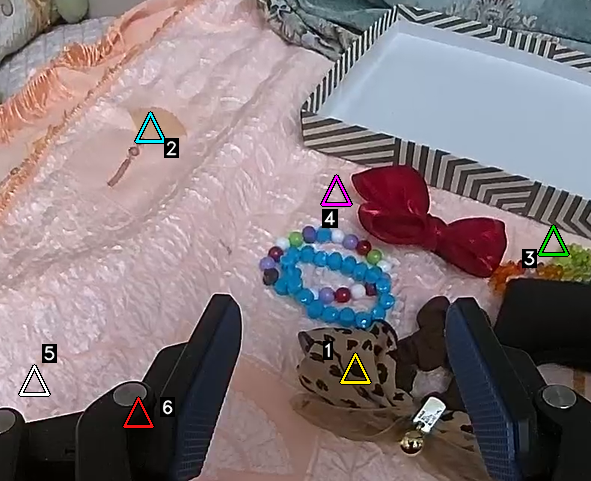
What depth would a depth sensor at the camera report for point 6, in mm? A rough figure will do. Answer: 75mm
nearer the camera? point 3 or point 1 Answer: Point 1
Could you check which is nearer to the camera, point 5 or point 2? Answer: Point 5
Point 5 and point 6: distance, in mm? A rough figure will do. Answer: 210mm
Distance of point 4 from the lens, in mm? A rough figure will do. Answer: 329mm
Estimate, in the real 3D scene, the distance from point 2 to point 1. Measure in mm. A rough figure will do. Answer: 295mm
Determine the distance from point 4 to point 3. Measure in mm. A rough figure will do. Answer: 161mm
